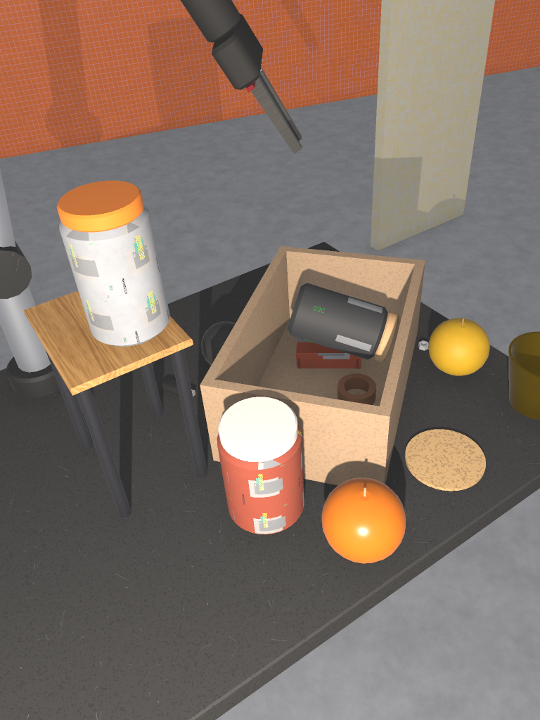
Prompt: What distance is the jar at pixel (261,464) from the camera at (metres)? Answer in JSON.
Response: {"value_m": 0.579}

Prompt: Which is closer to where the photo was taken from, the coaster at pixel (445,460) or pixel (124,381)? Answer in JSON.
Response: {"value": "coaster at pixel (445,460)"}

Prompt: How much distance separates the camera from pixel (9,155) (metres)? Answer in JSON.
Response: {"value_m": 3.421}

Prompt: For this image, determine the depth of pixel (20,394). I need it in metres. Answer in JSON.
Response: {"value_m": 0.838}

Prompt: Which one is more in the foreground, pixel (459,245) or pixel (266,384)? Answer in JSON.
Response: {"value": "pixel (266,384)"}

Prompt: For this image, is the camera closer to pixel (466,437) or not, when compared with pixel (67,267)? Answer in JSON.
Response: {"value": true}

